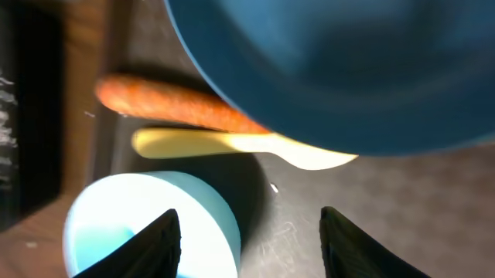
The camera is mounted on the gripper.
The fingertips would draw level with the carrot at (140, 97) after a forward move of eight centimetres.
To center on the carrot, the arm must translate left.
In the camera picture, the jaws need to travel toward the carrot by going up.
